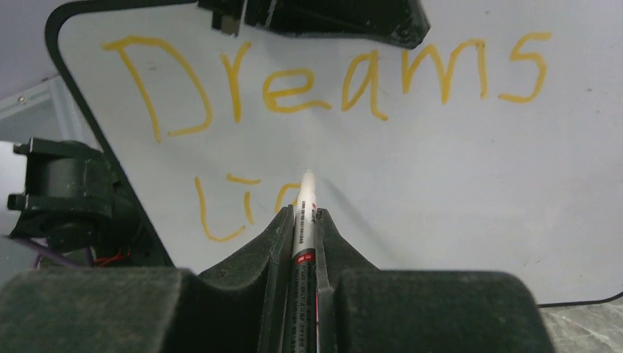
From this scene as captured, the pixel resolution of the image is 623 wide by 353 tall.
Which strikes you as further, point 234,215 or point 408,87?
point 234,215

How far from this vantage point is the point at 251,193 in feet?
0.726

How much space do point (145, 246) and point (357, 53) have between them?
13.05 inches

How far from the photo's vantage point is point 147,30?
158mm

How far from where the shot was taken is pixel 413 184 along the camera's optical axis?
22.0cm

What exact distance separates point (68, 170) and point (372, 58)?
0.271 meters

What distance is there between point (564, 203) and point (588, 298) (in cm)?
15.2

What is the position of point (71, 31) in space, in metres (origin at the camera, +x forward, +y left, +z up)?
(0.157, 0.123, 0.071)

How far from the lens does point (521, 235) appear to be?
0.254 metres

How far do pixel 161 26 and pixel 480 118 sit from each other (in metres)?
0.184

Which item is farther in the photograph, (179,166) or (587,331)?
(587,331)

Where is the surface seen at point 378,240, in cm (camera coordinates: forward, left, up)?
(25.2, -4.9, -5.2)

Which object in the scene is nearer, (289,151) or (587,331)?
(289,151)

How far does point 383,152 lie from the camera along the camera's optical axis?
0.205 metres

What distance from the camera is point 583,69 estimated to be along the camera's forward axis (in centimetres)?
17.6

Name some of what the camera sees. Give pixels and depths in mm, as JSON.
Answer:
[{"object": "white marker", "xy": [305, 202], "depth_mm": 152}]

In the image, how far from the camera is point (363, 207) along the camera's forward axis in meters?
0.232

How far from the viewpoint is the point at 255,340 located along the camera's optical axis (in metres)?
0.062
